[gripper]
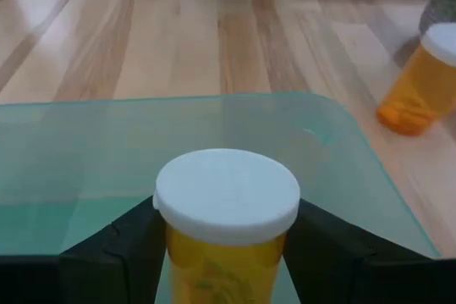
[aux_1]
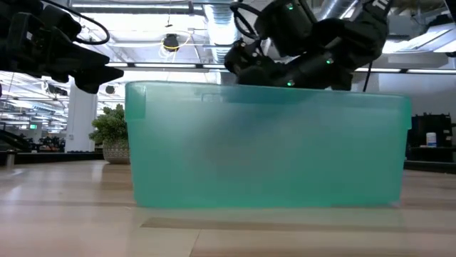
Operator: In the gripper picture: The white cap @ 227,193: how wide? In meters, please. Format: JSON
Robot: {"result_m": 0.04}
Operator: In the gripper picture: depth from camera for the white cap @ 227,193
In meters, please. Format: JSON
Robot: {"result_m": 0.08}
